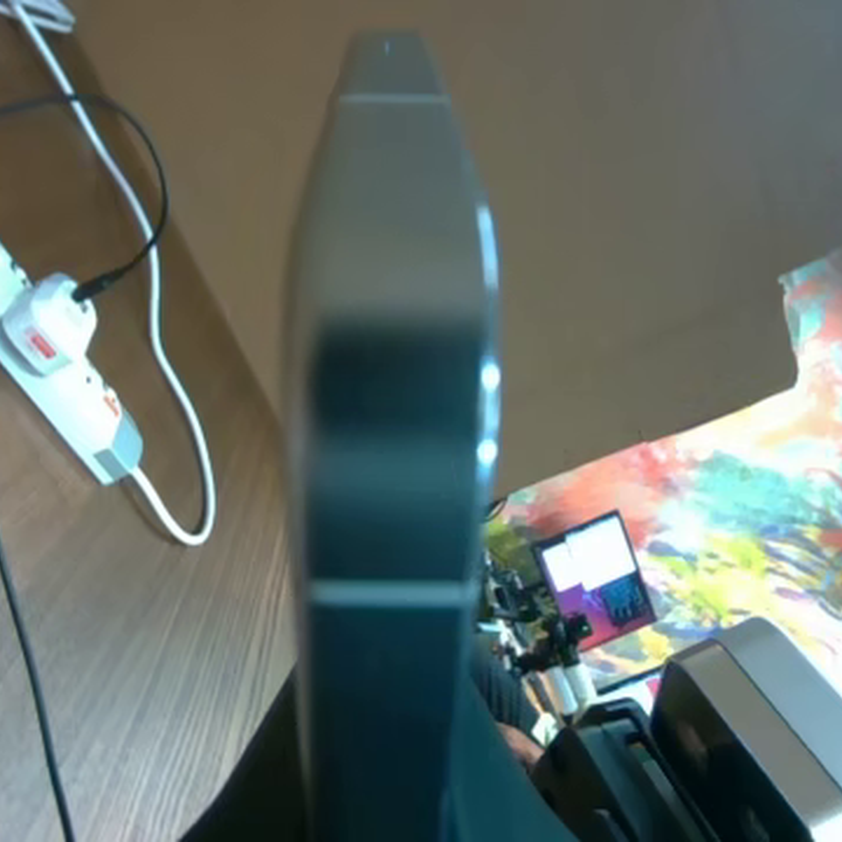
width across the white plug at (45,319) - 5.1 cm
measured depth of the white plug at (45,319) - 47.2 cm
